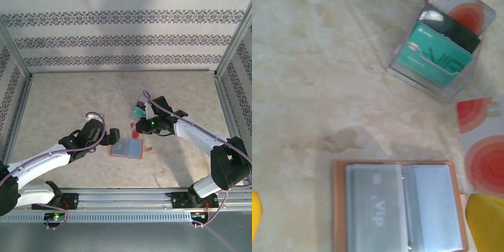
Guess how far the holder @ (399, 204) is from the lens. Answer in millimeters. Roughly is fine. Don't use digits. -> Two hundred twenty-one millimetres.
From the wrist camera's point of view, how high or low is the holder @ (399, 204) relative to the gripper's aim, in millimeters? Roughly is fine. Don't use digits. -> Down one hundred millimetres.
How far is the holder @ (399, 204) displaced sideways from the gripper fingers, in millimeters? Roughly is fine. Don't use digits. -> Right thirty-nine millimetres.
